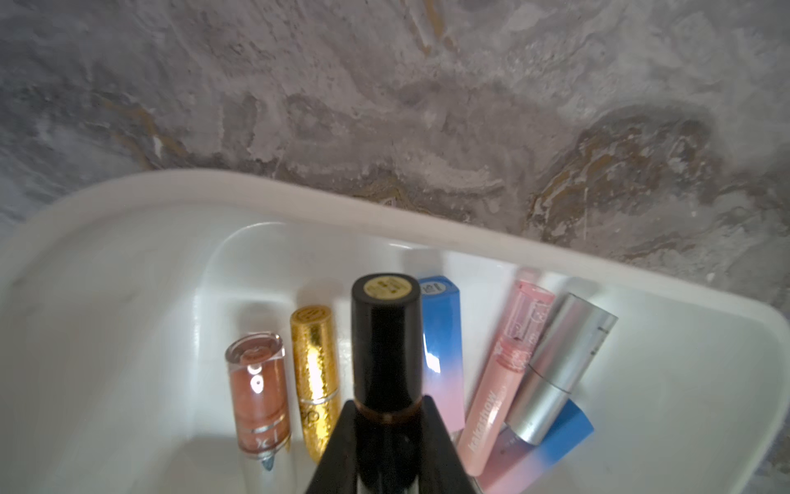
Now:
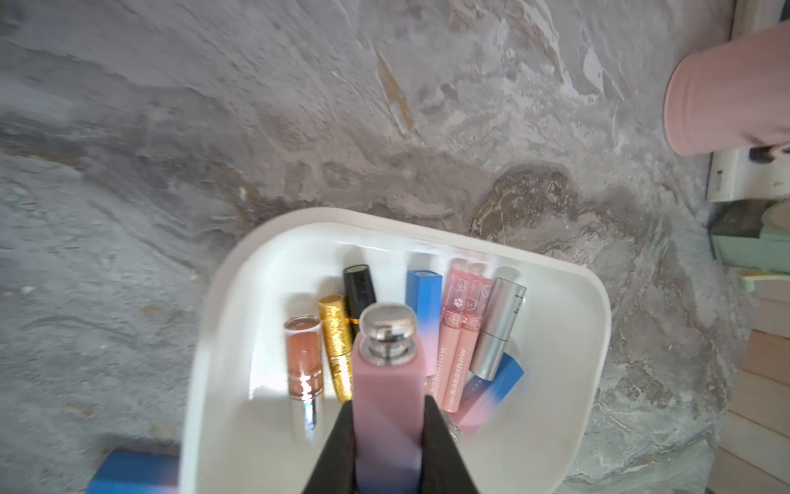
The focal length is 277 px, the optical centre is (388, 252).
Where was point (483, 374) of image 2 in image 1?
[525, 435]
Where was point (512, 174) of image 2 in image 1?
[612, 123]
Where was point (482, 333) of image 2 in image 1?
[532, 374]
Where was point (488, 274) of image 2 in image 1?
[547, 285]
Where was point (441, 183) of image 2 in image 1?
[487, 137]
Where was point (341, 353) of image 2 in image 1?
[318, 396]
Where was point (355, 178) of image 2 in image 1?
[341, 124]
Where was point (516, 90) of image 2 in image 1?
out of view
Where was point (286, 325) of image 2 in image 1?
[232, 351]
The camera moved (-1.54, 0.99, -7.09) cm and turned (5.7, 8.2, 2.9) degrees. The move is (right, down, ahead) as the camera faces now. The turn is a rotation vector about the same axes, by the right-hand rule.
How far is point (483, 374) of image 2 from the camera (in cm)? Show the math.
Same point in image 1: (525, 435)
Lens distortion: small, but non-square pixels can throw off triangulation
Depth ≈ 21.5 cm
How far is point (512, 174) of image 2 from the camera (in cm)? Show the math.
Same point in image 1: (612, 123)
Lens distortion: small
Corrected for the turn = (612, 123) rotated by (-5.7, -8.2, -2.9) degrees = (541, 157)
Parallax in x = 541 - 512 = 29 px
Pixels from centre = 541 - 388 = 153 px
Depth = (focal length · move right - pixels from centre · move ahead) / parallax = (277 · (-1.54) - 153 · (-7.09)) / 29 = (-426.58 - (-1084.77)) / 29 = 658.19 / 29 = 22.7 cm
